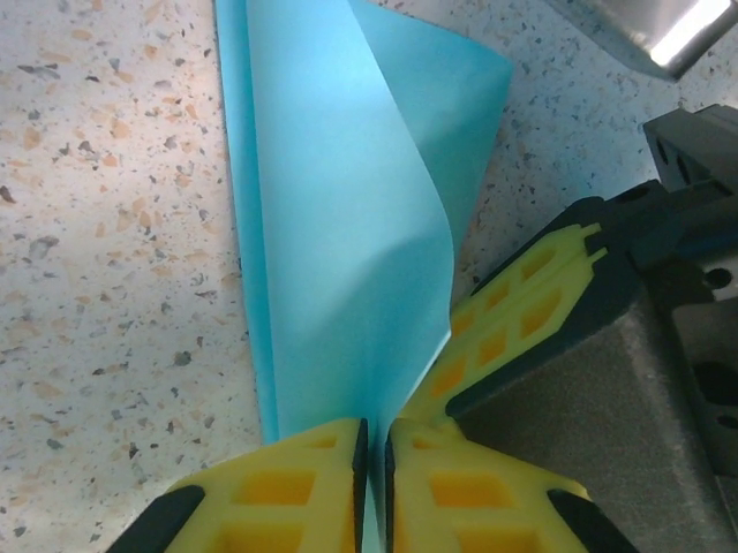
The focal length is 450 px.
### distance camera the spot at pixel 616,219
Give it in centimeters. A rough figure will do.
8cm.

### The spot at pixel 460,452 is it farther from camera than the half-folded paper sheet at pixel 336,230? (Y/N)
N.

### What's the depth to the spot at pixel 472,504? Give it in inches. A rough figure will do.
3in.

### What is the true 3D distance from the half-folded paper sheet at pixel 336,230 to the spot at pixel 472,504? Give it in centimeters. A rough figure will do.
7cm.

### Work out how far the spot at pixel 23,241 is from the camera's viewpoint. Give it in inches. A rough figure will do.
4in.

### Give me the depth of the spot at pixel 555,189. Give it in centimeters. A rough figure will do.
13cm.

